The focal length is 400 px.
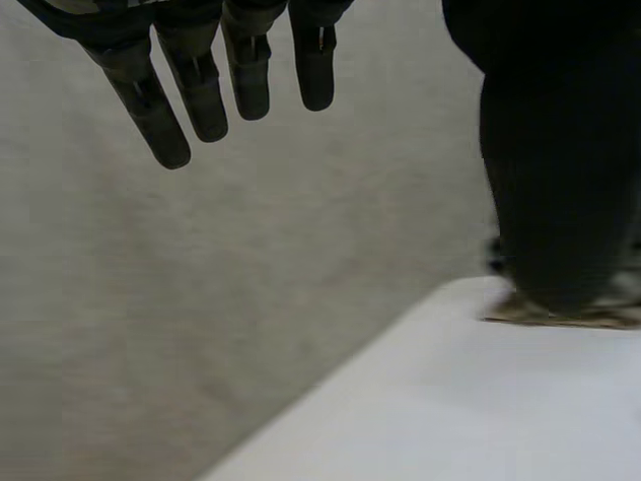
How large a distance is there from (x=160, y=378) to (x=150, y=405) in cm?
4.0

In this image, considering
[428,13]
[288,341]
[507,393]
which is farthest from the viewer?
[428,13]

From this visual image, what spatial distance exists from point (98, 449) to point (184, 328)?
0.631 feet

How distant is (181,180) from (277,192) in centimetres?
18.2

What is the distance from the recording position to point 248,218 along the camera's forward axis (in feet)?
2.376

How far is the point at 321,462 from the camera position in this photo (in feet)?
1.685

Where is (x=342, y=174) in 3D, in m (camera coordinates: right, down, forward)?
(0.047, -0.145, 0.868)

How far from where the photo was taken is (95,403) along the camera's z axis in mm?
545

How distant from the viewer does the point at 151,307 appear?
0.606 metres

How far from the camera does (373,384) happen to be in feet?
2.158

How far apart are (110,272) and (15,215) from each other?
0.451ft

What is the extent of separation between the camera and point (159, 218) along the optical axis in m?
0.634

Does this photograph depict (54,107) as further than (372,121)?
No

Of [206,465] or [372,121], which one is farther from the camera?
[372,121]

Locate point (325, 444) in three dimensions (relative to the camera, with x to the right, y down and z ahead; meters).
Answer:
(0.006, 0.283, 0.547)

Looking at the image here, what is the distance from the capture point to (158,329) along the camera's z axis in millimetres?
607

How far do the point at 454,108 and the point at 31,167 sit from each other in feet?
3.396

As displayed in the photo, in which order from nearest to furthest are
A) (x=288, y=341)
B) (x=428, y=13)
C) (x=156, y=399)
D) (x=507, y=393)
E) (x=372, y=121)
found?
(x=507, y=393)
(x=156, y=399)
(x=288, y=341)
(x=372, y=121)
(x=428, y=13)

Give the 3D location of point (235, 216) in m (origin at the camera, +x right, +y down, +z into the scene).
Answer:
(-0.151, -0.043, 0.711)

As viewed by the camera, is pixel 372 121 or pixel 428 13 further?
pixel 428 13

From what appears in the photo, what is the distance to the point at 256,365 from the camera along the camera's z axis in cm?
68.7

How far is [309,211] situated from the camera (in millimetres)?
804

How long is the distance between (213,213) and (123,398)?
31.4cm
